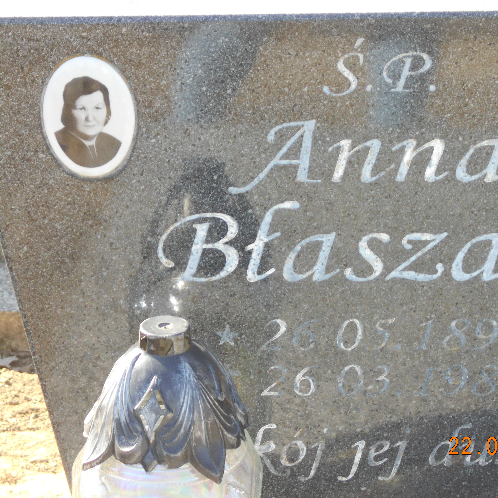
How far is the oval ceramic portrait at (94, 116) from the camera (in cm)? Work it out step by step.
Edges: (87, 55), (87, 178)
Real size ≈ 11.8 cm
Size in pixels = 178 - 55 = 123 px
Focal length ≈ 2210 px
Depth = focal length · real size / size in pixels = 2210 · 11.8 / 123 = 212.0 cm
